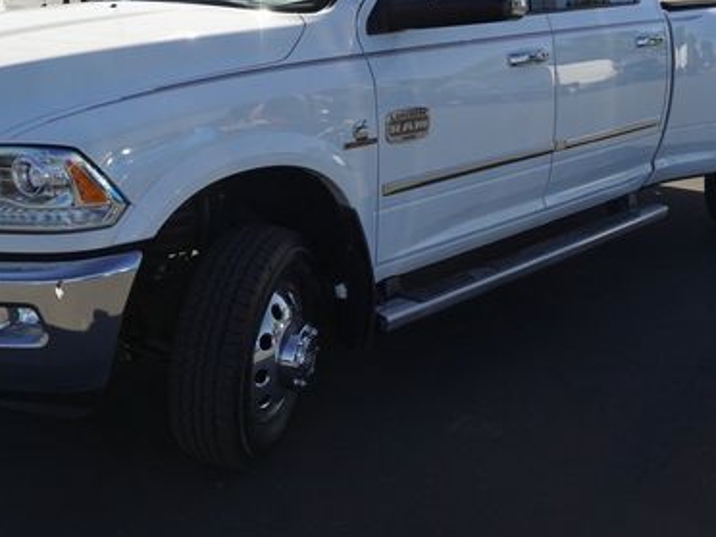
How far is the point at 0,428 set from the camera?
12.0 ft

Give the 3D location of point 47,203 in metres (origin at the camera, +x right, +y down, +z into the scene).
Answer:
(-0.87, -0.18, 2.68)

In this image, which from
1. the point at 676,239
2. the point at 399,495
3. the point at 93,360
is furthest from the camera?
the point at 676,239

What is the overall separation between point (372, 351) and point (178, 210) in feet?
5.47

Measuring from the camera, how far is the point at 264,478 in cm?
337

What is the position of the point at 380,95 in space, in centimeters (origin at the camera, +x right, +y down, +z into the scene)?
(8, -62, 349)

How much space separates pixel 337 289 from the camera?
3.56m

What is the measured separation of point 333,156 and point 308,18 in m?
0.50

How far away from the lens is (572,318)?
16.2ft

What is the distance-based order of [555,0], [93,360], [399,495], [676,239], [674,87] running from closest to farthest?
[93,360] < [399,495] < [555,0] < [674,87] < [676,239]

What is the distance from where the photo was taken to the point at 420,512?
3.19 meters

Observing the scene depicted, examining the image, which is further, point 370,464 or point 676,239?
point 676,239

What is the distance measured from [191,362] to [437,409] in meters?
1.22

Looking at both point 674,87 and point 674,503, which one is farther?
point 674,87

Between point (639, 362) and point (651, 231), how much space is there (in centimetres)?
244

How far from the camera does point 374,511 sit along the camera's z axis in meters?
3.19

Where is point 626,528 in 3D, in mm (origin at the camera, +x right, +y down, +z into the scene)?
(823, 797, 3121)

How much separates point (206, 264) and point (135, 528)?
85 centimetres

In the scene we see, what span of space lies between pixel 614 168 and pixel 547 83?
916 millimetres

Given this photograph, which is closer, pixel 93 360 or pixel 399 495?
pixel 93 360

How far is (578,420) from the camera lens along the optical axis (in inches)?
151

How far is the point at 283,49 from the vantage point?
10.5 ft

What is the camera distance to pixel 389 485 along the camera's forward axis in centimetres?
334
